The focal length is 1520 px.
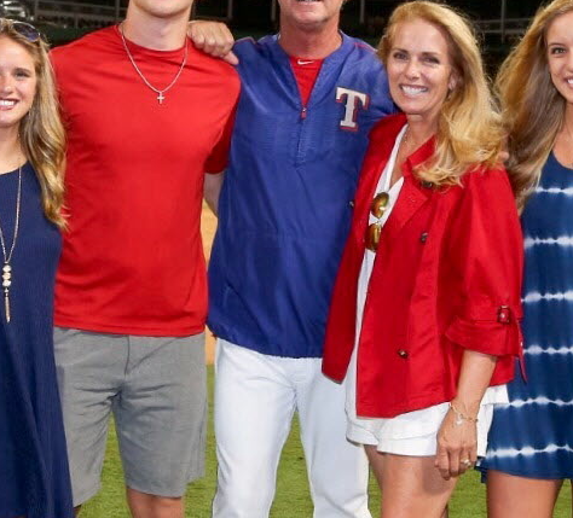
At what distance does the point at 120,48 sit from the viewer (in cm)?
472

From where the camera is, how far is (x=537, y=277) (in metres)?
4.20

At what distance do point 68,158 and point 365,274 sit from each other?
3.17ft

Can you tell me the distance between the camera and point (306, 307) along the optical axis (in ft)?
15.4

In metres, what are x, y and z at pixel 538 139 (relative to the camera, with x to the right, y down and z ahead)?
(0.71, -0.34, 4.33)

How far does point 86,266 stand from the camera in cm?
452

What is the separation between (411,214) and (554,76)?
1.82ft

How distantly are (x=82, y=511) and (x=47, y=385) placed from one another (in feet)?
10.4

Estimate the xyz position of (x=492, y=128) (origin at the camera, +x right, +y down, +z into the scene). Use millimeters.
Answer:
(569, -360, 4215)

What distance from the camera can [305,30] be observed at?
484cm

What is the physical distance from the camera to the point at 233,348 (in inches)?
189

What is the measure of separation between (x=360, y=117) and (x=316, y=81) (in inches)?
7.3

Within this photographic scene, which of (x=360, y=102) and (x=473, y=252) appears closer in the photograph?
(x=473, y=252)

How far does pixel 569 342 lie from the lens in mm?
4128

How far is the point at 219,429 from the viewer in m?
4.78

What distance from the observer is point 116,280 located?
14.8 feet

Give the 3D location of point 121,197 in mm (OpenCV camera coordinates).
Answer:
(-488, -182, 4507)

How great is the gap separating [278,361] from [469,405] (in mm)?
835

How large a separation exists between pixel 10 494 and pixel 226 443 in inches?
30.8
